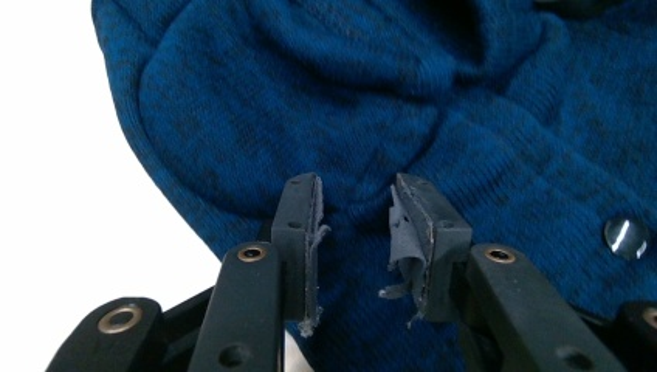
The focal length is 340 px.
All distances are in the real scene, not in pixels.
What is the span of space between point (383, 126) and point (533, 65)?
51 millimetres

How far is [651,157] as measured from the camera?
94 millimetres

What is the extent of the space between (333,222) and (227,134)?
0.135ft

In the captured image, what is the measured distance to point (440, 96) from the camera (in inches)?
3.88

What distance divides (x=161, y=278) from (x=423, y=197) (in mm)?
90

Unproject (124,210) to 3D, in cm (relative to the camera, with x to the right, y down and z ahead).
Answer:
(-7.5, 0.9, 12.3)

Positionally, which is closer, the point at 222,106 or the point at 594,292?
the point at 594,292

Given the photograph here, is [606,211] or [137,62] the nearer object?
[606,211]

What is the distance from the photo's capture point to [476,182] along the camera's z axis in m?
0.091

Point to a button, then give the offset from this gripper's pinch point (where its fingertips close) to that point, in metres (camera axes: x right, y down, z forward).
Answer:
[625, 236], offset (0.069, 0.017, -0.025)

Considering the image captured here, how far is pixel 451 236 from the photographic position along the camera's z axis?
0.227 feet

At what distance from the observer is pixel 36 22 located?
15.7 cm

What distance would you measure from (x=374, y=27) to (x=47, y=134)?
0.444ft

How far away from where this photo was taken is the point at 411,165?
0.096m

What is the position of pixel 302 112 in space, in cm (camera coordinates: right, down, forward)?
(-0.8, -2.2, 10.2)

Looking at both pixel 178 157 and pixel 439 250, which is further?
pixel 178 157

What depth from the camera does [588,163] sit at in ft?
0.298

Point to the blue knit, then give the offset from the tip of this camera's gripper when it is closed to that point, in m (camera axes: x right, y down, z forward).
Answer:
(295,93), offset (-0.015, -0.024, -0.004)

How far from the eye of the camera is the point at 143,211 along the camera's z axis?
12.2 centimetres
